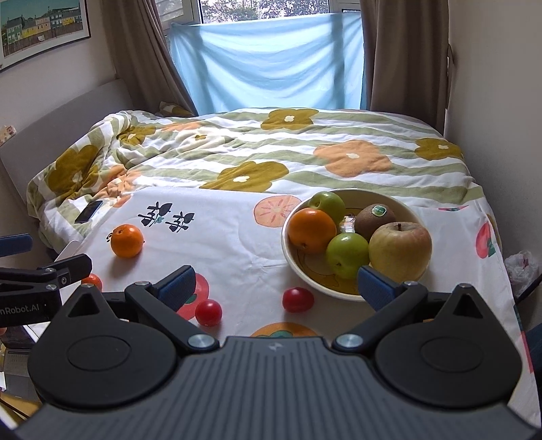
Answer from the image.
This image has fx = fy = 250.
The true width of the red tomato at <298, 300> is 3.6 centimetres.
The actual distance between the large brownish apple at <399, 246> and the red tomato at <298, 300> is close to 12.2 centimetres.
